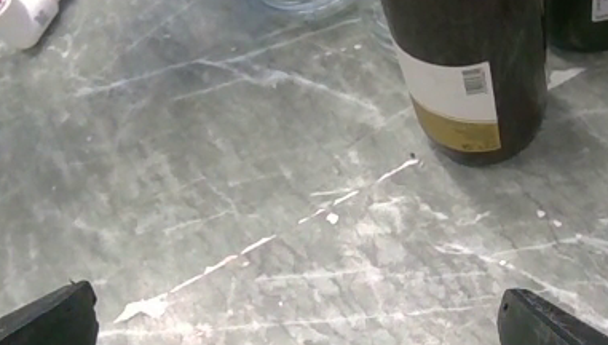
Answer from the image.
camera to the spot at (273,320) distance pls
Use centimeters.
40.6
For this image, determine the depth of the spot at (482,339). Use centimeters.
36.2
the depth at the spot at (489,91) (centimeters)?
33.8
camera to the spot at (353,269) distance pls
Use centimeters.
40.4
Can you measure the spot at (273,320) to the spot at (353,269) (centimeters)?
5.6
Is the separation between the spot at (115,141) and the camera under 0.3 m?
No.
